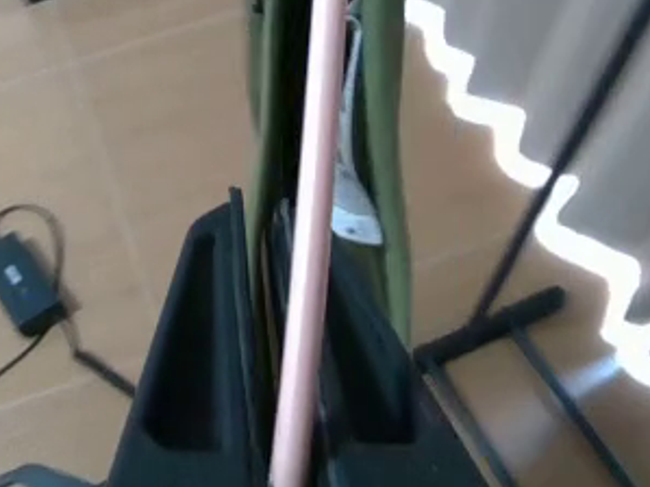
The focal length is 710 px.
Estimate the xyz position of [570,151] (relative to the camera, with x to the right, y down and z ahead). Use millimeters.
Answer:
(271, -104, 851)

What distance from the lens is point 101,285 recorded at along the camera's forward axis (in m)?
1.303

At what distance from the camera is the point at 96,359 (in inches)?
48.18

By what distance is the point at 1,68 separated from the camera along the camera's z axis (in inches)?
63.89

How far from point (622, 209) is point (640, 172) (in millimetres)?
91

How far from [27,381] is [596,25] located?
3.545ft

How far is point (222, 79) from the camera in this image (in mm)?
1573

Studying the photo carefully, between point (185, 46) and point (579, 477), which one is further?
point (185, 46)

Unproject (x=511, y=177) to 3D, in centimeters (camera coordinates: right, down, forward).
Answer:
(34.4, -12.5, 140.8)

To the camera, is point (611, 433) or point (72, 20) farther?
point (72, 20)

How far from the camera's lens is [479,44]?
1.381 meters

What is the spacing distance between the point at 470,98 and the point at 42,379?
0.997 meters

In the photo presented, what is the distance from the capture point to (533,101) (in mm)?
1323

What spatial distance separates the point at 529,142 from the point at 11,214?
103.0 centimetres

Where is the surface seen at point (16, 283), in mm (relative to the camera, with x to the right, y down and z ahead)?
(-575, 74, 1243)

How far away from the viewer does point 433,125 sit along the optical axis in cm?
148.0

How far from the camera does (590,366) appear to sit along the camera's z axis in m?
1.216

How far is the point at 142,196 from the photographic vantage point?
1413 mm

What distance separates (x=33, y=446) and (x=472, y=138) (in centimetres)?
101.2

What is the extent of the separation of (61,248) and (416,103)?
788 mm

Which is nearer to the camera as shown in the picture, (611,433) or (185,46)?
(611,433)
